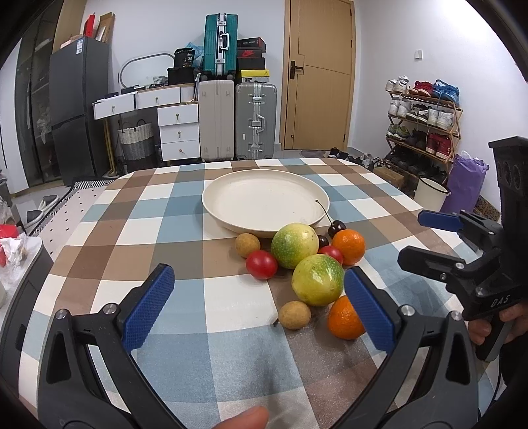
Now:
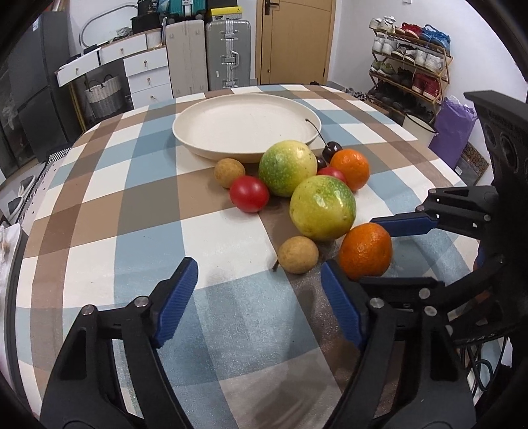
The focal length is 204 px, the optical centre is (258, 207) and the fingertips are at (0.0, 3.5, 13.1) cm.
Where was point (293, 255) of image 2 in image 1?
[289, 315]
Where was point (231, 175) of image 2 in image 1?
[248, 248]
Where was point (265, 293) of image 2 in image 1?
[265, 342]
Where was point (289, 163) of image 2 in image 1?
[294, 244]
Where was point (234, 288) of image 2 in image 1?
[241, 335]
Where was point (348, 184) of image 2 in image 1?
[344, 260]
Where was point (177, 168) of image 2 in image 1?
[203, 233]
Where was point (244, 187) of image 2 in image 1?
[257, 259]
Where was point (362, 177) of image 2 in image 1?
[358, 253]
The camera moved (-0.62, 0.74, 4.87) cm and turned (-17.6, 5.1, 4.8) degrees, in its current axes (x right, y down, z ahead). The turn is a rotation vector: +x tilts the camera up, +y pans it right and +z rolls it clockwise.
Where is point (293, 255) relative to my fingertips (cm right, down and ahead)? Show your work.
Same point in image 1: (289, 315)
Lens distortion: too large to triangulate
Depth by eye ≈ 14.1 cm
Right of the camera = (x − centre x) × depth ÷ focal length = (293 − 258) × 14.1 ÷ 204 = 2.4 cm
Down from the camera = (y − centre y) × depth ÷ focal length = (255 − 207) × 14.1 ÷ 204 = 3.3 cm
From the fingertips = (right, down, depth) − fingertips = (2.4, 3.3, 14.1) − (0.0, 3.5, 13.1) = (2.4, -0.2, 1.0) cm
Between the fingers? maybe
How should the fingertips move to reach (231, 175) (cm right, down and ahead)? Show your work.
Same point in image 1: (248, 248)
Lens distortion: too large to triangulate
Depth by eye ≈ 20.3 cm
Right of the camera = (x − centre x) × depth ÷ focal length = (231 − 258) × 20.3 ÷ 204 = -2.7 cm
Down from the camera = (y − centre y) × depth ÷ focal length = (175 − 207) × 20.3 ÷ 204 = -3.2 cm
From the fingertips = (right, down, depth) − fingertips = (-2.7, -3.2, 20.3) − (0.0, 3.5, 13.1) = (-2.7, -6.7, 7.2) cm
Between the fingers? no
